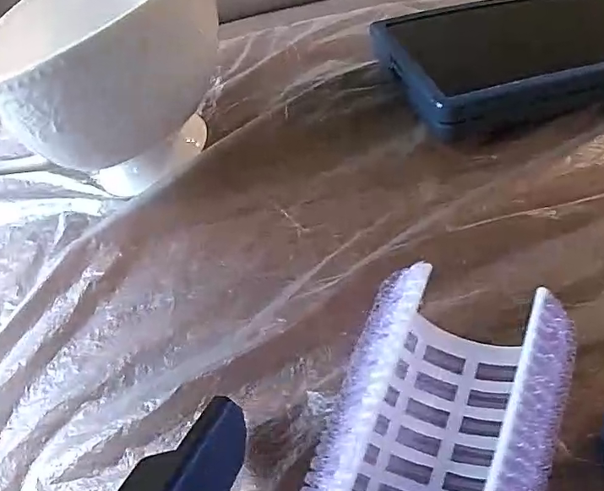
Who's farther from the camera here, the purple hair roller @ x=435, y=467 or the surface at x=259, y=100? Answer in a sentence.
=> Between the purple hair roller @ x=435, y=467 and the surface at x=259, y=100, the object deeper in the scene is the surface at x=259, y=100.
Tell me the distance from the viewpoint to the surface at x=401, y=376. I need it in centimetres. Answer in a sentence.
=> Seen from the camera, the surface at x=401, y=376 lies at a depth of 11.1 cm.
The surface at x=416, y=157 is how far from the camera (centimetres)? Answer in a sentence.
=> From the viewpoint of this photo, the surface at x=416, y=157 is 15.7 cm away.
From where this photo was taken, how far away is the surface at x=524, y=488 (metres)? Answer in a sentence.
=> In camera coordinates, the surface at x=524, y=488 has a depth of 0.084 m.
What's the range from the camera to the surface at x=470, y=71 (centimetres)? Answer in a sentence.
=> The surface at x=470, y=71 lies at roughly 15.5 cm from the camera.
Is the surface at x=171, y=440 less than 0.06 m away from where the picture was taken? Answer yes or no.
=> No.
